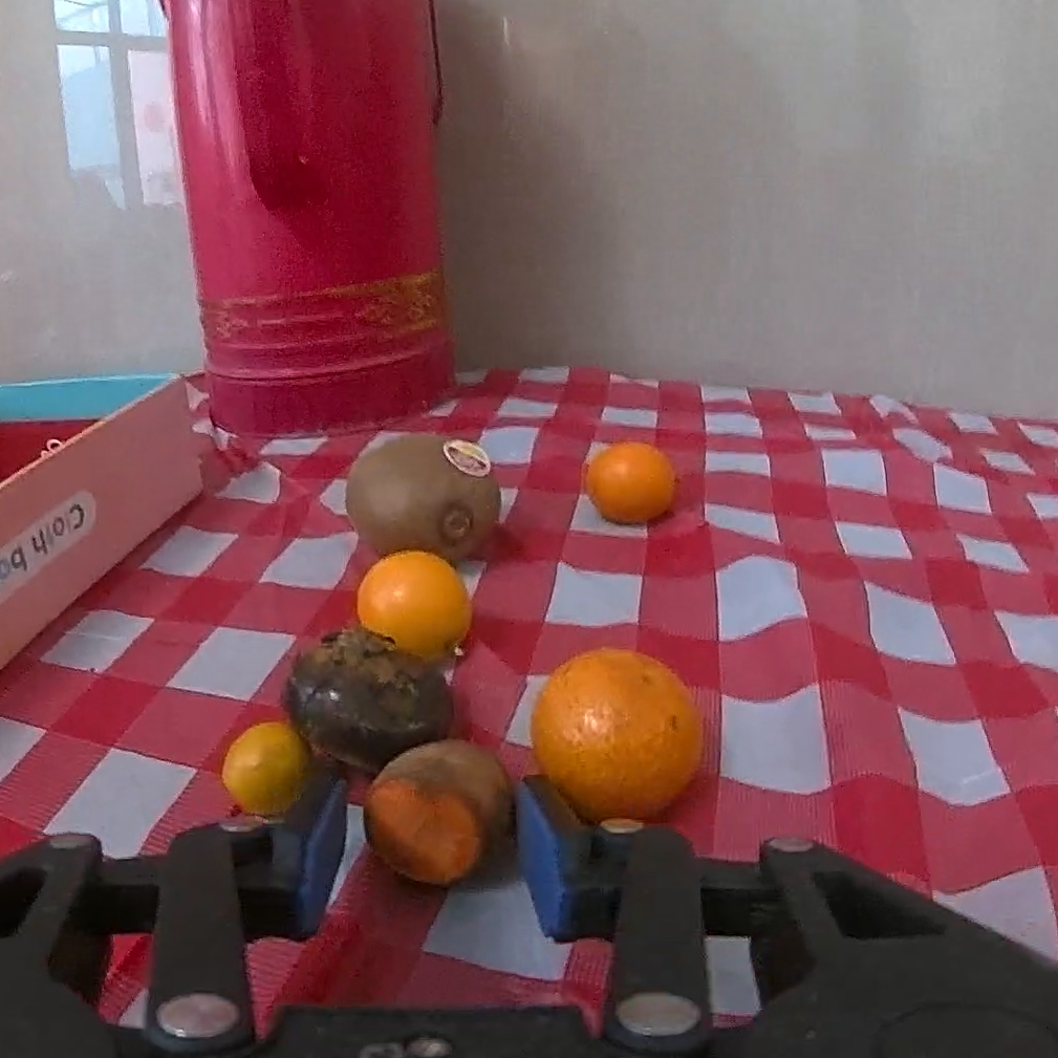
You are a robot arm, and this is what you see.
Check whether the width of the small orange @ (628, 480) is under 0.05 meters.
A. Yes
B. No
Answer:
A
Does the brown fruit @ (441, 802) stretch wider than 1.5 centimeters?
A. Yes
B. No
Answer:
A
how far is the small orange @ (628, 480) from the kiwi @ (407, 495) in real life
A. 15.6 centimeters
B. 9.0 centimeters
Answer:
B
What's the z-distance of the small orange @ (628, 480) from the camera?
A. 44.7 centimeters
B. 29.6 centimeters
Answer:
B
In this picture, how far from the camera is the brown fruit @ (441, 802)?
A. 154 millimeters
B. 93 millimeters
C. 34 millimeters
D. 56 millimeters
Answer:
A
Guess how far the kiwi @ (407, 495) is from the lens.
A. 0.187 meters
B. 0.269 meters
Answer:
B
